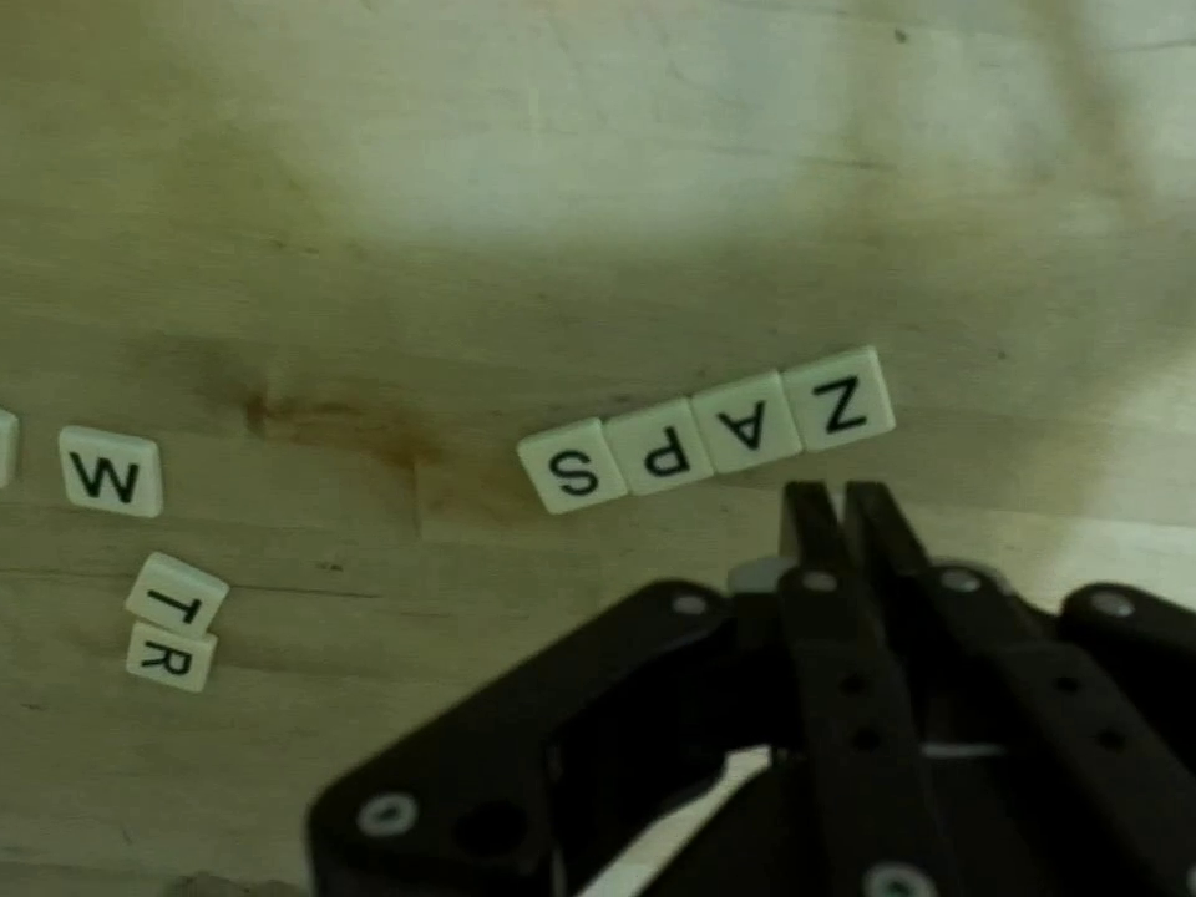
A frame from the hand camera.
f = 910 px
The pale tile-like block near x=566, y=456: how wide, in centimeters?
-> 1.9 cm
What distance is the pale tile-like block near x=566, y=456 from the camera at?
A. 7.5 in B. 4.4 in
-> A. 7.5 in
